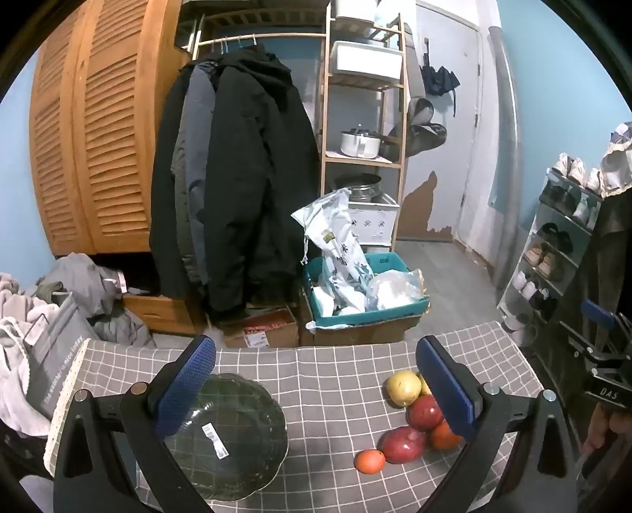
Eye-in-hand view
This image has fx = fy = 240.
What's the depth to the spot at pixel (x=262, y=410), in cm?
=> 35.5
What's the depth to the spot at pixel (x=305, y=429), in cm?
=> 33.9
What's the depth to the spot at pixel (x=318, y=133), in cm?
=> 94.5
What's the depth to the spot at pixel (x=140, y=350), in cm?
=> 42.1
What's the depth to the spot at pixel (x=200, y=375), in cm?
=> 8.9
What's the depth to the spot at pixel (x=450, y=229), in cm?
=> 183.2
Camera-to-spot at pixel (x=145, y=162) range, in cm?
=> 52.9
